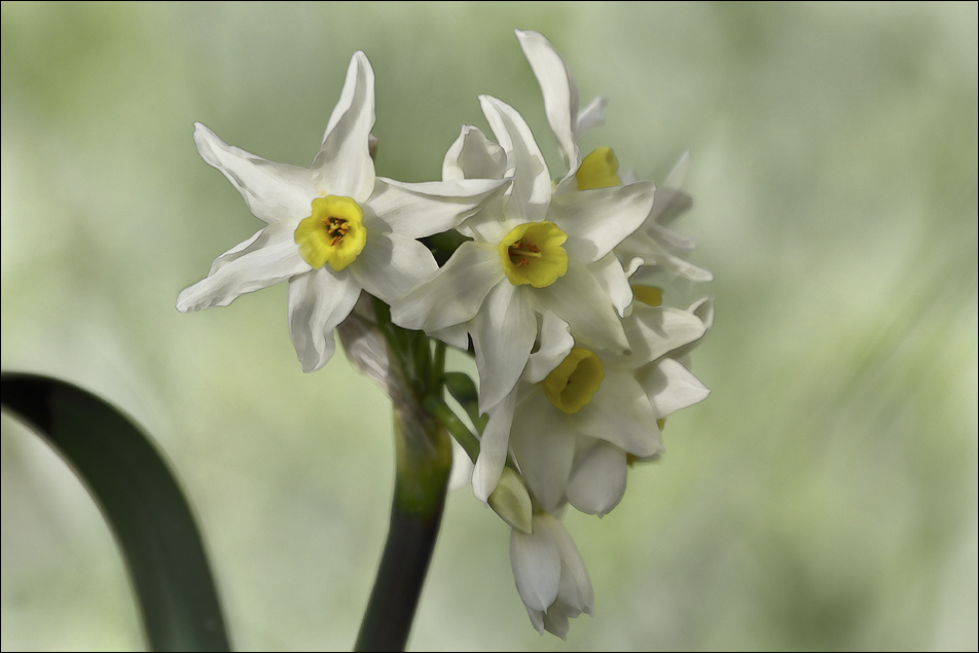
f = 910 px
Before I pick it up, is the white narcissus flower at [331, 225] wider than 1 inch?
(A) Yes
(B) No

(A) Yes

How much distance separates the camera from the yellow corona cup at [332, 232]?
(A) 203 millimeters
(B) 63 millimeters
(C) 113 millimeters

(C) 113 millimeters

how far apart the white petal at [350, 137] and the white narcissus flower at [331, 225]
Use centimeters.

1.1 centimeters

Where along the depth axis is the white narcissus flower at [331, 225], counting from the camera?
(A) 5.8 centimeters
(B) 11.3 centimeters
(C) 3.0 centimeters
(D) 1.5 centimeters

(B) 11.3 centimeters

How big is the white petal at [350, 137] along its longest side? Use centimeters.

1.8 centimeters

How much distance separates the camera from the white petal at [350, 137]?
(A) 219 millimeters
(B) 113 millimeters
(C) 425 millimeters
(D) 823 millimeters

(B) 113 millimeters

